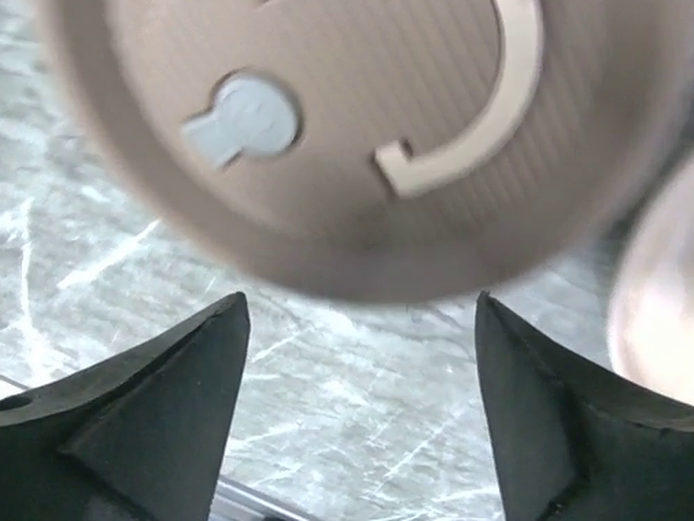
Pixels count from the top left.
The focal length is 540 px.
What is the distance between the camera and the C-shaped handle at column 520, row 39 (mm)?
about 85 millimetres
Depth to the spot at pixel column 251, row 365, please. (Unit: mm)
about 262 millimetres
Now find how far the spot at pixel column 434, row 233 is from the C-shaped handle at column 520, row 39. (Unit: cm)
about 4.4 centimetres
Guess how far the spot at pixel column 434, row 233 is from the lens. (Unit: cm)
about 11.4 centimetres
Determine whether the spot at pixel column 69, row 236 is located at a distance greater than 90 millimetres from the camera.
yes
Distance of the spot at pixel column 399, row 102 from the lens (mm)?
about 96 millimetres
